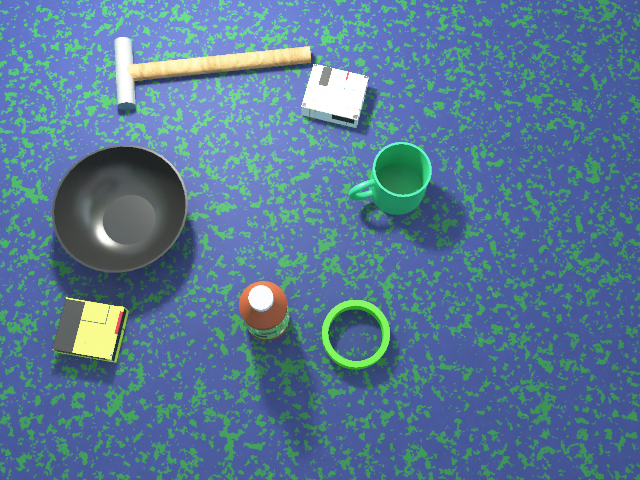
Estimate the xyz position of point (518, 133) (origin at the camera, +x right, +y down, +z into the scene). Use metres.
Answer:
(0.299, -0.161, 1.158)

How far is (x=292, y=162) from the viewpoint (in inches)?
44.94

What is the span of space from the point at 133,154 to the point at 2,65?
281mm

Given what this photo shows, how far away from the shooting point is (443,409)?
1040 mm

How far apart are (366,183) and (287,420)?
0.34 m

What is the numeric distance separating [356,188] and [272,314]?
222 millimetres

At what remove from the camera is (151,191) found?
111.9cm

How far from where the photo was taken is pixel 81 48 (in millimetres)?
1194

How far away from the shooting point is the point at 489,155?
1.15 metres

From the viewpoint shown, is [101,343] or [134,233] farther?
[134,233]

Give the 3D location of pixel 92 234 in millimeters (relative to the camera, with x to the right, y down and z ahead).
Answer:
(-325, -8, 1098)

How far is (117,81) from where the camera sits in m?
1.15

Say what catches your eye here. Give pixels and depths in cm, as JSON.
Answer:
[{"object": "hammer", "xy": [192, 66], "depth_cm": 115.9}]

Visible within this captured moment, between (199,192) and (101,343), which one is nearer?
(101,343)

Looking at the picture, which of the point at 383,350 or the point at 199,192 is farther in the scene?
the point at 199,192

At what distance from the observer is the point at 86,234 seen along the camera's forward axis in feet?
3.58

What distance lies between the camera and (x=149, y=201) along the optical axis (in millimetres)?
1118

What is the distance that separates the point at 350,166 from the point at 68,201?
1.339ft
